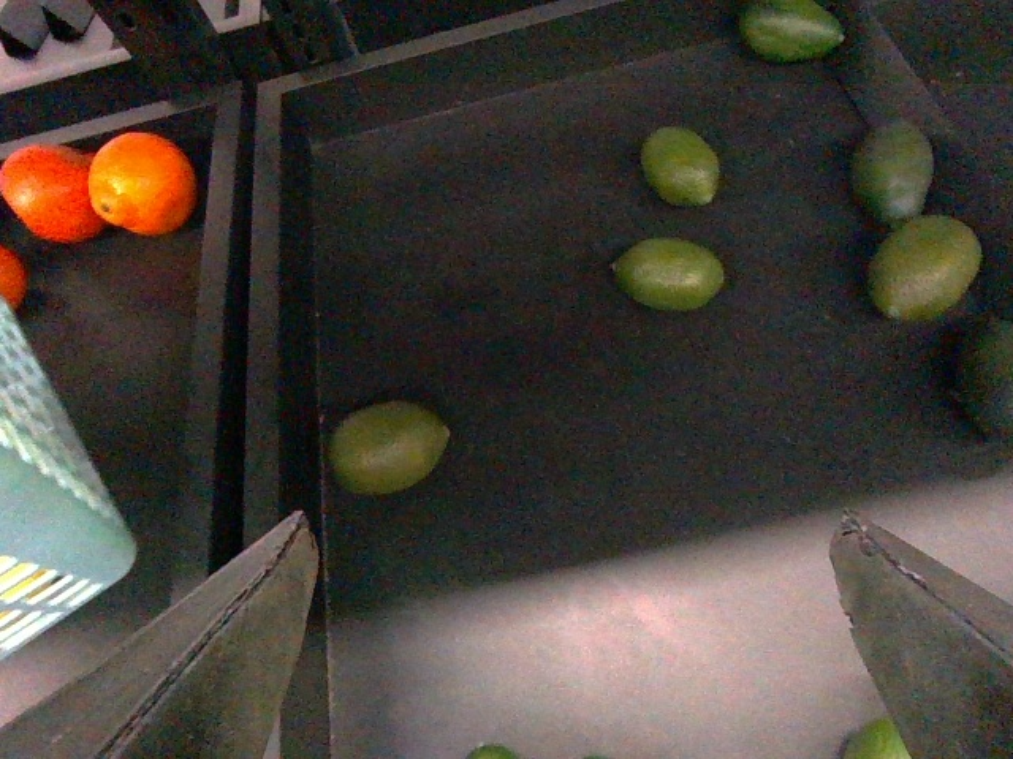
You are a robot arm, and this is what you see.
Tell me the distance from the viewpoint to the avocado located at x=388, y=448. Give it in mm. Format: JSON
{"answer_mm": 426}
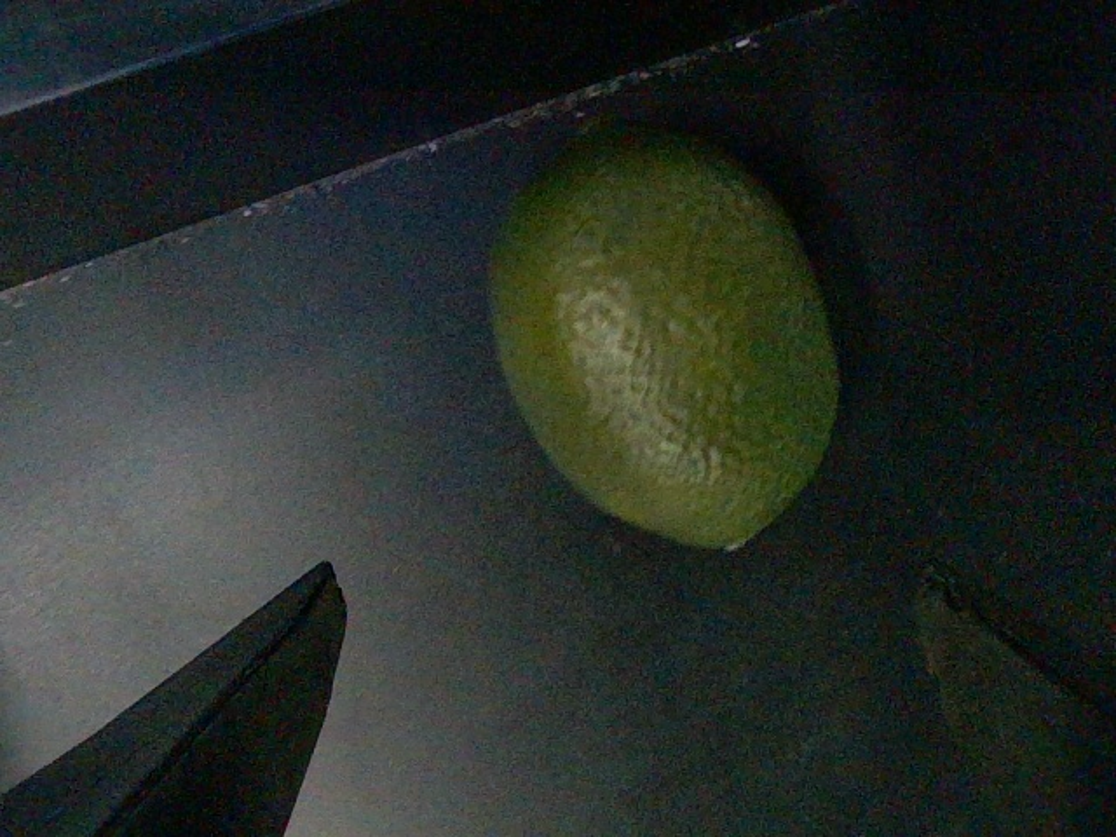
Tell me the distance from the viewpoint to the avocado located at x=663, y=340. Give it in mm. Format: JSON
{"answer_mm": 114}
